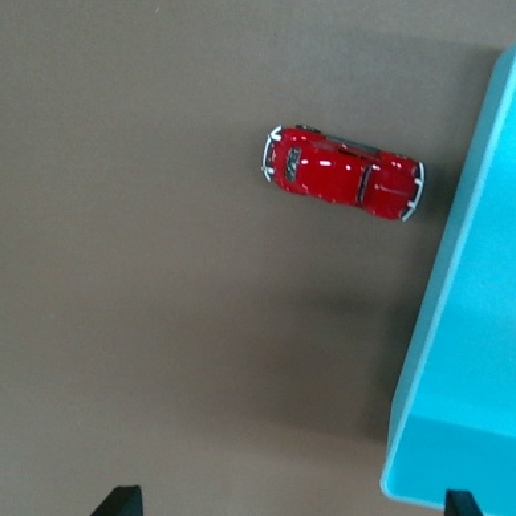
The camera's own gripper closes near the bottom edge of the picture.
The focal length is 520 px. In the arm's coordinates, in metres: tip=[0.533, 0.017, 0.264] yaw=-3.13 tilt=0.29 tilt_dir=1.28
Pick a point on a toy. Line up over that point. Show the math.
Toy: at (342, 174)
Where the gripper would land: (345, 259)
Error right in the image ≈ 0.001 m
Error up in the image ≈ 0.072 m
Image right, in the arm's axes = (cos(yaw), sin(yaw)) = (cos(-3.13), sin(-3.13)) = (-1.000, -0.012)
Image up, in the arm's axes = (-sin(yaw), cos(yaw)) = (0.012, -1.000)
Move = error right · image right + error up · image up = 0.001 · (-1.000, -0.012) + 0.072 · (0.012, -1.000) = (0.000, -0.072) m
New position = tip + move = (0.533, 0.017) + (0.000, -0.072) = (0.533, -0.055) m
Distance to move = √(0.000² + (-0.072)²) = 0.072 m
Lined up before moving (within 0.02 m)? 0.072 ≥ 0.02, so no
